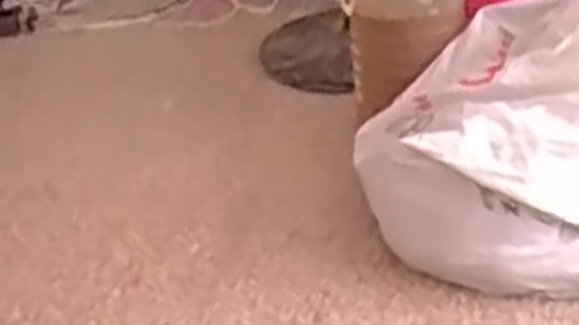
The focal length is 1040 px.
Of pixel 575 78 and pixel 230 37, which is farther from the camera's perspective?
pixel 230 37

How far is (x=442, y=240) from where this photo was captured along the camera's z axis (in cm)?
139.1

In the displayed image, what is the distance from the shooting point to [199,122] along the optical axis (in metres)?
1.942

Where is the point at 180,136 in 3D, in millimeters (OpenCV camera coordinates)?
(-196, -46, 1893)

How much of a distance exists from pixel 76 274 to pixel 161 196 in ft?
0.741

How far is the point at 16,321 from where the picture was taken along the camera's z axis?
1.448 metres

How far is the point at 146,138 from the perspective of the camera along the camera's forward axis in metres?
1.901

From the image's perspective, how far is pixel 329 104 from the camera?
1956 mm

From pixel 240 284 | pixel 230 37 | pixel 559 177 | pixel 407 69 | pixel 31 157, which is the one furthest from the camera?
pixel 230 37

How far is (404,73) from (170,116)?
0.516m

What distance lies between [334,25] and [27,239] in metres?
0.798

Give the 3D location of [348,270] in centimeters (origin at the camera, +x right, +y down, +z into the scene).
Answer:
(8.5, 15.4, 148.8)

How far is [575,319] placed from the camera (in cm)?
134.9

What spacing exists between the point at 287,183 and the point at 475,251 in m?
0.445

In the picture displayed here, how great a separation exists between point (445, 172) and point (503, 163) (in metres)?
0.077

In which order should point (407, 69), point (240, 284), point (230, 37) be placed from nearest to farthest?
point (240, 284) → point (407, 69) → point (230, 37)

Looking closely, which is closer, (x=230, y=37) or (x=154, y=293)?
(x=154, y=293)

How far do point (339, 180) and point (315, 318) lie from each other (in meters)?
0.358

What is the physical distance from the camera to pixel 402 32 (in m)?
1.657

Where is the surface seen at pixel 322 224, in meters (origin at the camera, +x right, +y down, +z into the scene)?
(0.051, 0.096, 1.600)

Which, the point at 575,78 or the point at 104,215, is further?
the point at 104,215

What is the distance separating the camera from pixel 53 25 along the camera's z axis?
2.259 meters

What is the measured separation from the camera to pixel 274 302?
144.2 cm
